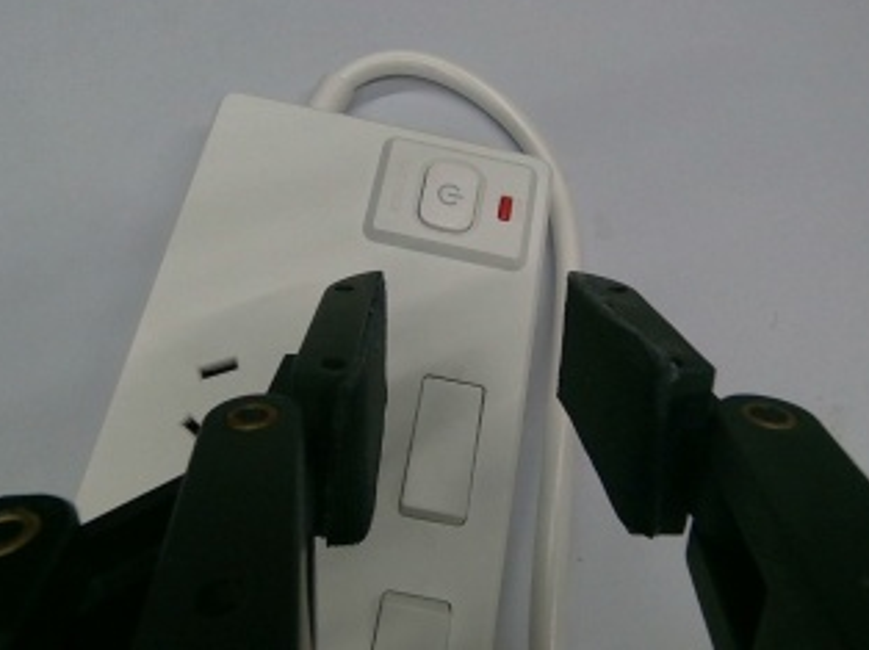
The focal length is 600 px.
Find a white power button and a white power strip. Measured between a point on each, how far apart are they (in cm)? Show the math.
White power button: pixel (449, 200), depth ~ 14.3 cm
White power strip: pixel (333, 197), depth ~ 14.2 cm
Difference across the image ~ 2.8 cm
Depth difference = 14.3 - 14.2 = 0.1 cm
Straight-line distance = sqrt(difference across the image**2 + depth difference**2) = sqrt(2.8**2 + 0.1**2) = 2.8 cm
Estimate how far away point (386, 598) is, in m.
0.12
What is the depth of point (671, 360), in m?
0.08
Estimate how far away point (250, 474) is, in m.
0.07
